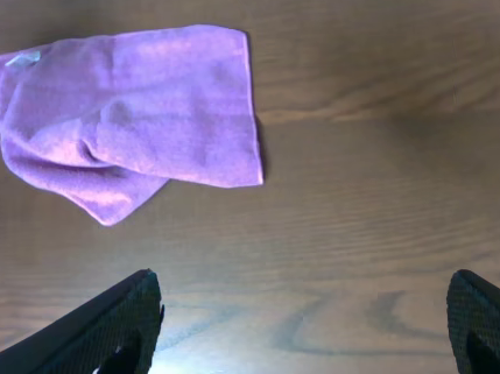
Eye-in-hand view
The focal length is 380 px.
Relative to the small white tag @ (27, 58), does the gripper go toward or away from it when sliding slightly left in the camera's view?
toward

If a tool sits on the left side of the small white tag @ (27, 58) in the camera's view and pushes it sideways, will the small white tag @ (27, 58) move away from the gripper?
no

